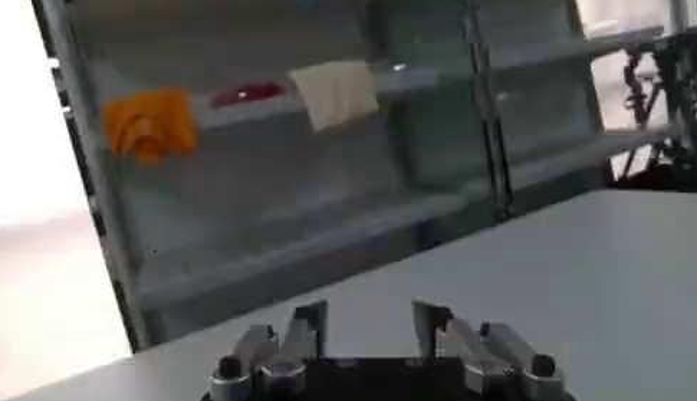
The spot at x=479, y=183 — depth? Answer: 1.3 m
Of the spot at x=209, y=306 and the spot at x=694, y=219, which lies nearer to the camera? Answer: the spot at x=694, y=219
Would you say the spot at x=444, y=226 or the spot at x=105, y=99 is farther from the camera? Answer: the spot at x=444, y=226
